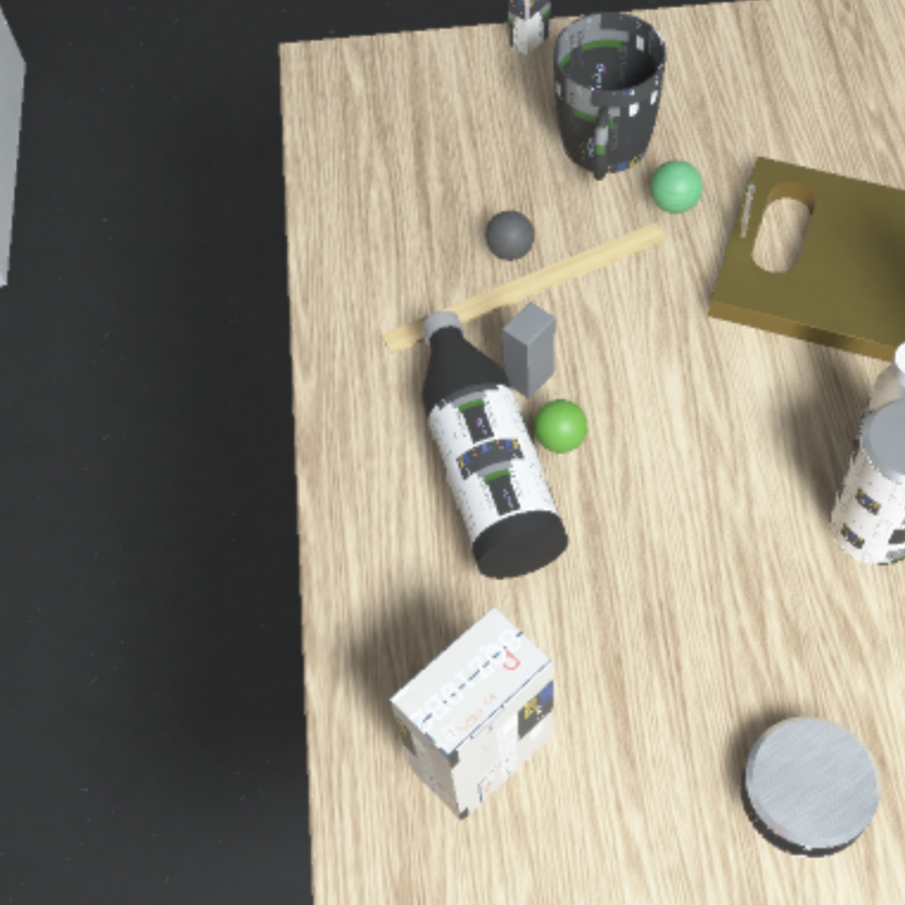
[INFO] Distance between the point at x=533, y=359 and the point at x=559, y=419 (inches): 2.0
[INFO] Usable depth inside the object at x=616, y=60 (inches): 3.7
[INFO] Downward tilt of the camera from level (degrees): 59
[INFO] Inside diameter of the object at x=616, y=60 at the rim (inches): 3.3
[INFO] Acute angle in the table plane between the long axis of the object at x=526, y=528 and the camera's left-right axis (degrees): 74
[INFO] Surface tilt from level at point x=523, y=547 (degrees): 90
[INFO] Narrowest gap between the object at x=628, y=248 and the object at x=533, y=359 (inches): 2.1
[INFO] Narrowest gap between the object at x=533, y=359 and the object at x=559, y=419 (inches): 0.9
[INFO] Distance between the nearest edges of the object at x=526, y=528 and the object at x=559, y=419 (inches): 0.3
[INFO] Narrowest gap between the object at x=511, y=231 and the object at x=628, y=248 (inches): 0.6
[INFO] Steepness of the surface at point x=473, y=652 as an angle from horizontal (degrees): 0
